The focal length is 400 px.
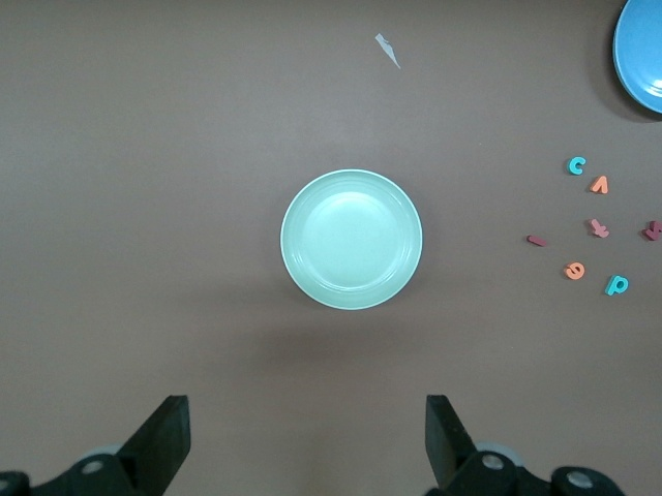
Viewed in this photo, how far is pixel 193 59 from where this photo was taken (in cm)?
54.6

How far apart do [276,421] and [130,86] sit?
53.4 centimetres

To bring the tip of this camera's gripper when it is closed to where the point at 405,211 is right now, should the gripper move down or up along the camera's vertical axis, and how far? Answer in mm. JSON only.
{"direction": "up", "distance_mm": 120}

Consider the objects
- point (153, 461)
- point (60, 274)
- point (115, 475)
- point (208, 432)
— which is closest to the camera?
point (115, 475)

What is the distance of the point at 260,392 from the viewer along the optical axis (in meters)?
0.615

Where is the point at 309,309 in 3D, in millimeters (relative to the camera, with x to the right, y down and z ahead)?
(-36, 85, 598)

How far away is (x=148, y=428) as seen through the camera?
4.86 inches

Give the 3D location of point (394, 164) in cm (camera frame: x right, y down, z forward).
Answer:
(8.6, -12.5, 57.1)

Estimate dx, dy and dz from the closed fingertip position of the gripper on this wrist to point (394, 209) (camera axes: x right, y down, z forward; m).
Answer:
(0.096, -0.124, 0.403)

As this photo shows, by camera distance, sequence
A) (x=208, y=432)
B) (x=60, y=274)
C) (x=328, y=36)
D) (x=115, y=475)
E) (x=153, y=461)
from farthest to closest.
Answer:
(x=208, y=432)
(x=60, y=274)
(x=328, y=36)
(x=153, y=461)
(x=115, y=475)

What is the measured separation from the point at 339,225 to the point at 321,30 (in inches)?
10.56

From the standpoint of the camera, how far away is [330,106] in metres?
0.558

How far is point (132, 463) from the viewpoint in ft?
0.369

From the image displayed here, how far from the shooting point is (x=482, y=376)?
2.027 ft

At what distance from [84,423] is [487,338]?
0.637m

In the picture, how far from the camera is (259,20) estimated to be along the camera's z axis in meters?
0.540

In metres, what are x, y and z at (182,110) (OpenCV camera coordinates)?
(-0.211, -0.199, 0.555)

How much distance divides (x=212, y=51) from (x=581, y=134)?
53.3 cm

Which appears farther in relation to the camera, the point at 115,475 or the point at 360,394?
the point at 360,394

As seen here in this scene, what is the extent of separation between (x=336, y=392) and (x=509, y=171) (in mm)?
418

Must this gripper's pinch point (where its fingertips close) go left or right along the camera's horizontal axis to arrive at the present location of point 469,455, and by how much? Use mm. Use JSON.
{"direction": "right", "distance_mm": 48}

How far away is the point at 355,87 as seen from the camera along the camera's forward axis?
555 millimetres

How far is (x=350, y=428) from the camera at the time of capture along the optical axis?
0.626m

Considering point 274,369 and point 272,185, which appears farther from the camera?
point 274,369

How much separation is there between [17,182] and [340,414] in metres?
0.583

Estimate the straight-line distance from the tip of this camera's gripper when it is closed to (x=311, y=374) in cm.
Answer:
46.5
